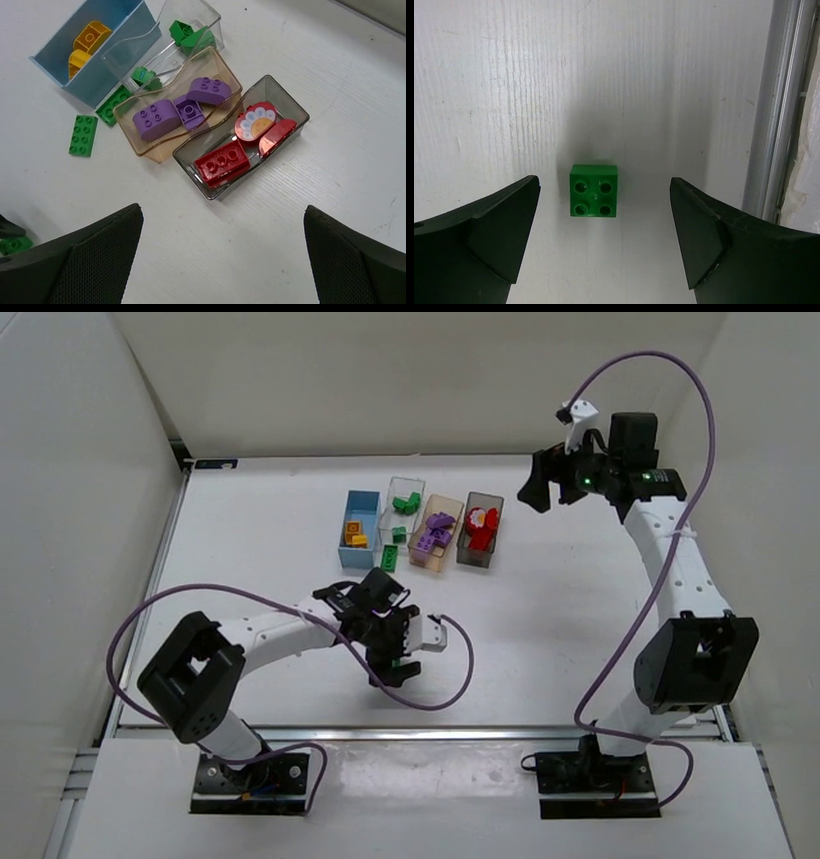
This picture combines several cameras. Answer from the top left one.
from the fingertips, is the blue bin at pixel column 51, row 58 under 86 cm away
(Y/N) Y.
